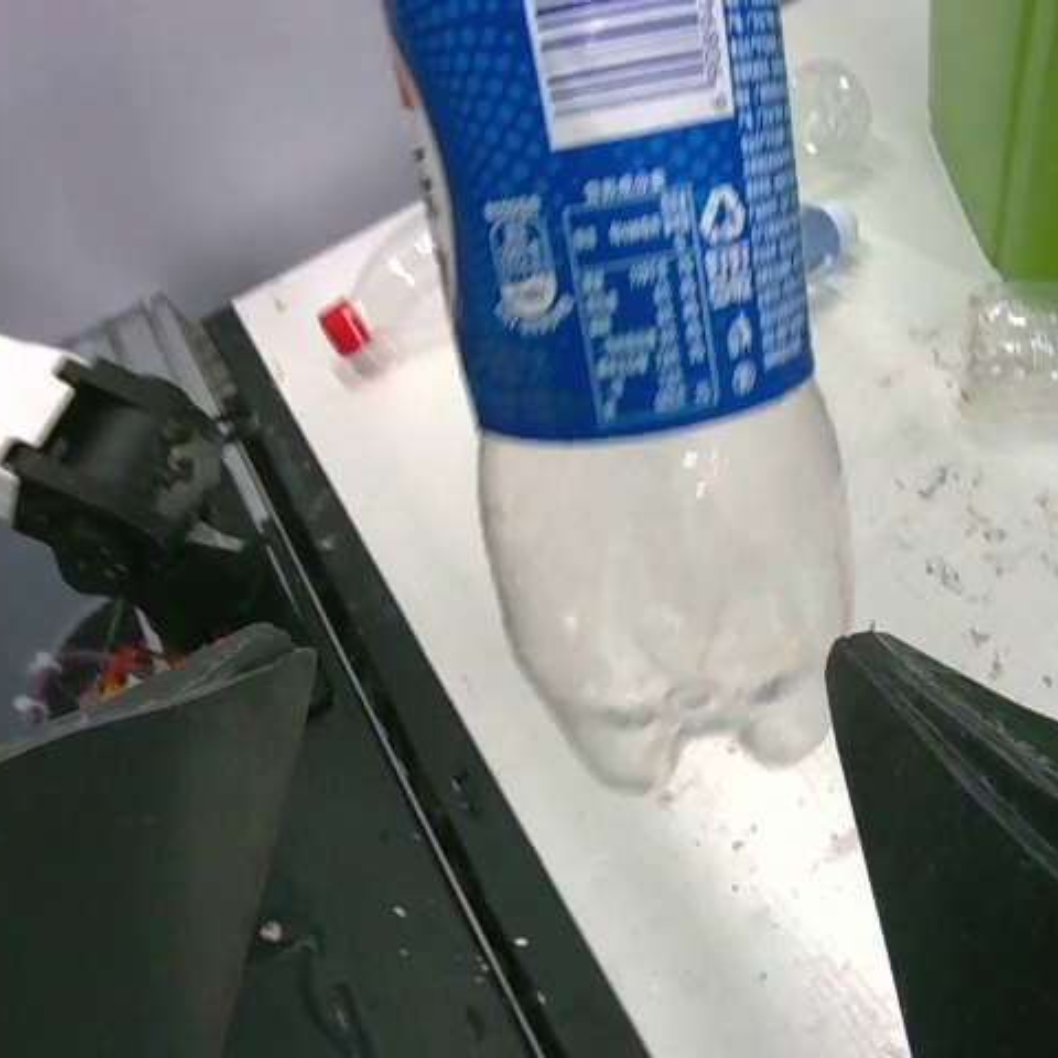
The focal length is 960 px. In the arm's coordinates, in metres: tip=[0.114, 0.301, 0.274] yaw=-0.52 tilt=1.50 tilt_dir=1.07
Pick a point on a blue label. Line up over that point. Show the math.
Blue label: pixel (607, 153)
Going straight down, the gripper lands at: (730, 985)
Gap right in the picture ≈ 0.019 m, after correcting for the viewing angle (in raw pixels, the point is left of the landing spot)
Gap up in the picture ≈ 0.035 m
Picture right, in the arm's axes = (cos(yaw), sin(yaw)) = (cos(-0.52), sin(-0.52)) = (0.868, -0.497)
Picture up, in the arm's axes = (-sin(yaw), cos(yaw)) = (0.497, 0.868)
Move = gap right × picture right + gap up × picture up = 0.019 × (0.868, -0.497) + 0.035 × (0.497, 0.868) = (0.034, 0.021) m
Goal = tip + move = (0.114, 0.301) + (0.034, 0.021) = (0.148, 0.322) m
Distance to move = √(0.034² + 0.021²) = 0.040 m
Lined up before moving (within 0.02 m)? 0.040 ≥ 0.02, so no
